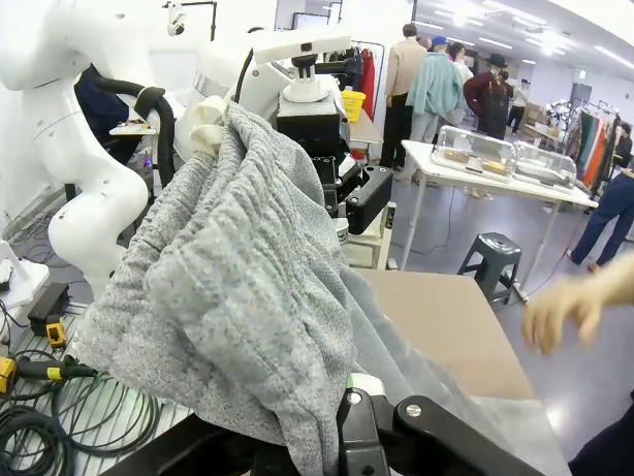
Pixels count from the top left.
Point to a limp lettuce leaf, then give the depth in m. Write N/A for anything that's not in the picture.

N/A

How far is point (518, 344) to point (419, 251)?

Around 1.08 meters, point to point.

How far does the camera sit from the pants seen at (241, 291)? Write N/A for anything that's not in the picture.

Depth: 0.08 meters.

